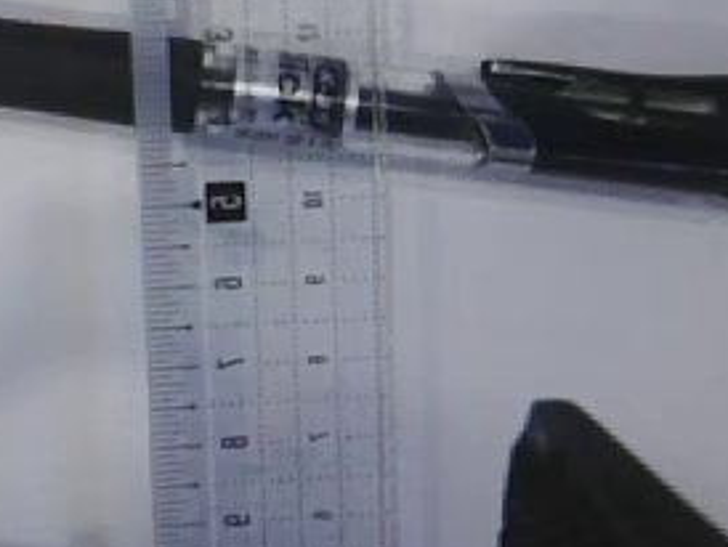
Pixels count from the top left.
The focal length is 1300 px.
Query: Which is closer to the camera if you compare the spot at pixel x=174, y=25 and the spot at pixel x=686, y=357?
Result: the spot at pixel x=174, y=25
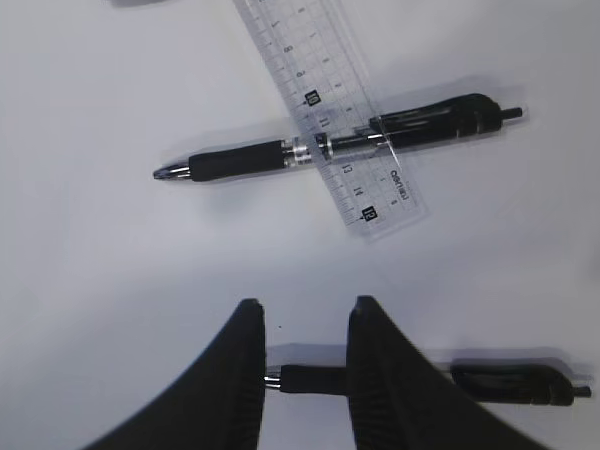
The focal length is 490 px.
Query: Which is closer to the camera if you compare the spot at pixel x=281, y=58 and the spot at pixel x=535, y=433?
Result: the spot at pixel x=281, y=58
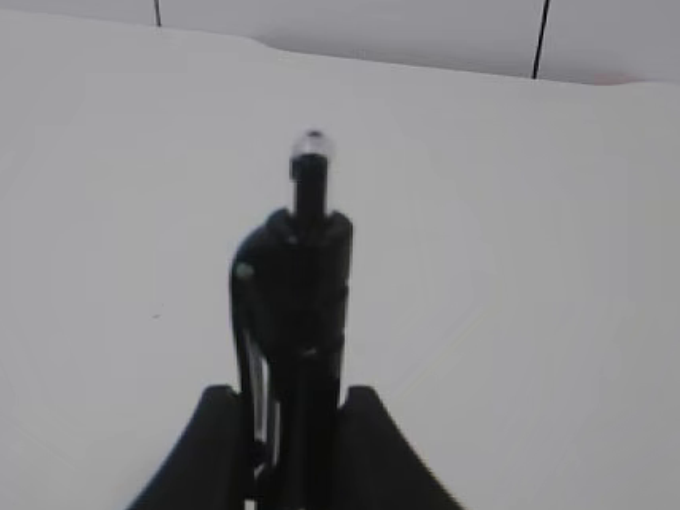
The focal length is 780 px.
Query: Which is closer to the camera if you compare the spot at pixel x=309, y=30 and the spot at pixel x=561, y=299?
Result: the spot at pixel x=561, y=299
